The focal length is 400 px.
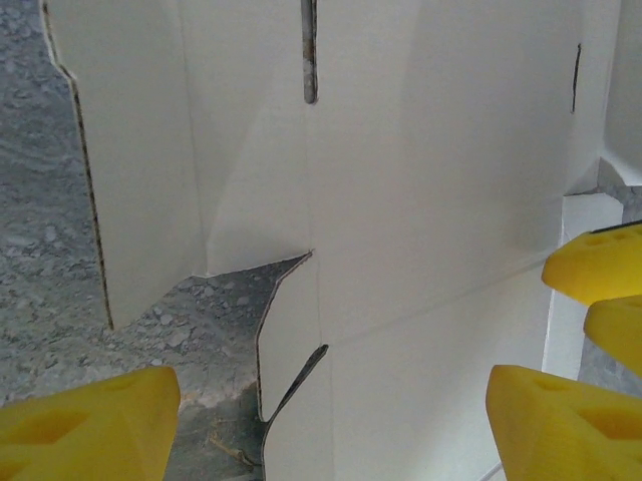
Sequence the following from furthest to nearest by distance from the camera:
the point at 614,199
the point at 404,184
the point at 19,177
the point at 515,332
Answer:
the point at 614,199 > the point at 515,332 > the point at 404,184 > the point at 19,177

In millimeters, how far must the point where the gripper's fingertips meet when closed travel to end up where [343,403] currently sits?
79

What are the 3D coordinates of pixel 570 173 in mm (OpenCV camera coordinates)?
(161, -44, 257)

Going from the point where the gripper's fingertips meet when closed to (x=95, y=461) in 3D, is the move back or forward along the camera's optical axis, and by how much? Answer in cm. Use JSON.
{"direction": "back", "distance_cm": 3.0}

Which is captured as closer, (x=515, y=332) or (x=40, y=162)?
(x=40, y=162)

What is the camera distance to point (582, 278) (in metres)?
0.197

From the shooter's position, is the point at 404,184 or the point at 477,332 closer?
the point at 404,184

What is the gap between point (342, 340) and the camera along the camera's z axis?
0.157m

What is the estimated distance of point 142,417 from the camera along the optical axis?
0.077 metres

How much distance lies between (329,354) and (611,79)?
0.276 m

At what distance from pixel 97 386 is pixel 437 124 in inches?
6.04

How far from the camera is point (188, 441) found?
12.8 centimetres

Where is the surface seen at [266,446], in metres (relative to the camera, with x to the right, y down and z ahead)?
(-0.021, 0.074, 0.140)

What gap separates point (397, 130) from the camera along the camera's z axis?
0.156m

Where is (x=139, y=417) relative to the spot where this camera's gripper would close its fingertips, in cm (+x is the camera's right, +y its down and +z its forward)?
(-3.8, -0.1, -1.7)

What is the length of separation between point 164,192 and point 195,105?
0.026 meters

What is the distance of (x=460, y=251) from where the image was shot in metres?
0.196

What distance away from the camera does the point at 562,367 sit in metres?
0.308

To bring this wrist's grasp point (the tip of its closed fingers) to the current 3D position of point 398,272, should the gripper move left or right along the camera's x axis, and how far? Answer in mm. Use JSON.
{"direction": "right", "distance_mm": 30}

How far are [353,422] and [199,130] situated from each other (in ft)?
0.440

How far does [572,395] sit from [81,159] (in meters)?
0.120

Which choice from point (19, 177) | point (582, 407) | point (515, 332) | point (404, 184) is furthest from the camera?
point (515, 332)

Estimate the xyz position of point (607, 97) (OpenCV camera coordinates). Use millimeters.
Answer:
(196, -100, 271)

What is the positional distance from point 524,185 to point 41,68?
0.733 ft

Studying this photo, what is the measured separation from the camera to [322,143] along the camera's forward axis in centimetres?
13.5

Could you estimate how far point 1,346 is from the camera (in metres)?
0.094
